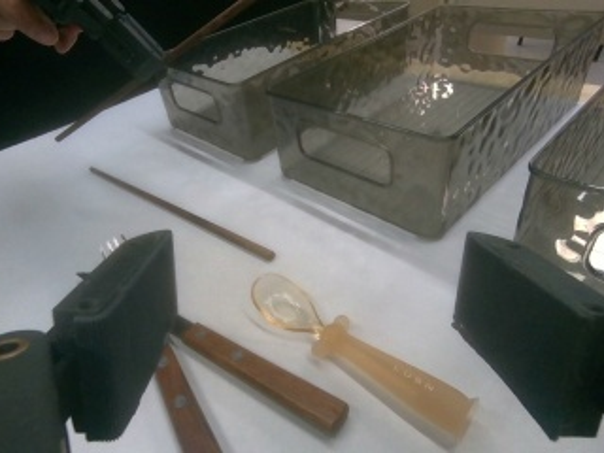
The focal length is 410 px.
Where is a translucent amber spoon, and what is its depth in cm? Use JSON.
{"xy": [421, 399], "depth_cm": 18.1}
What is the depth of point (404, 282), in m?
0.249
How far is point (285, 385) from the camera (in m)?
0.195
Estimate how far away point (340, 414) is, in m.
0.182
